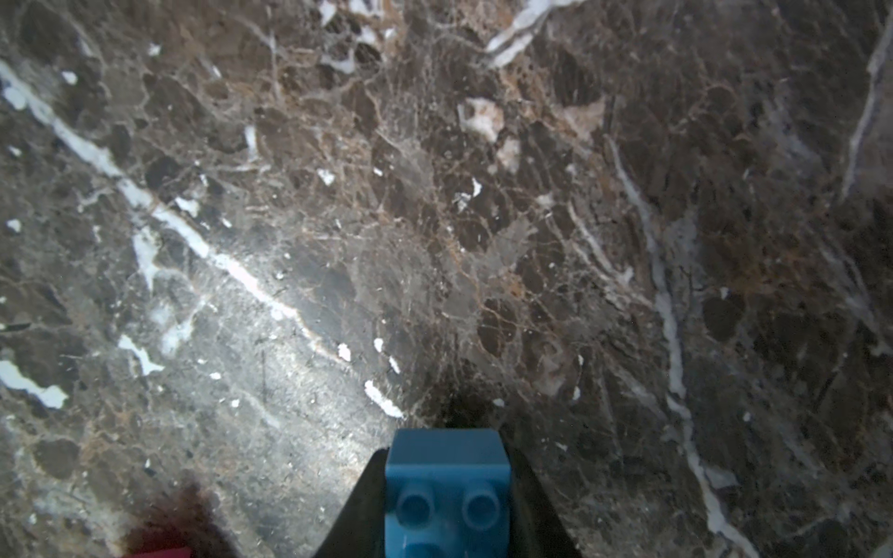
**Work out how far the blue brick near 447,482 is from the camera's viewpoint.**
around 7.8 cm

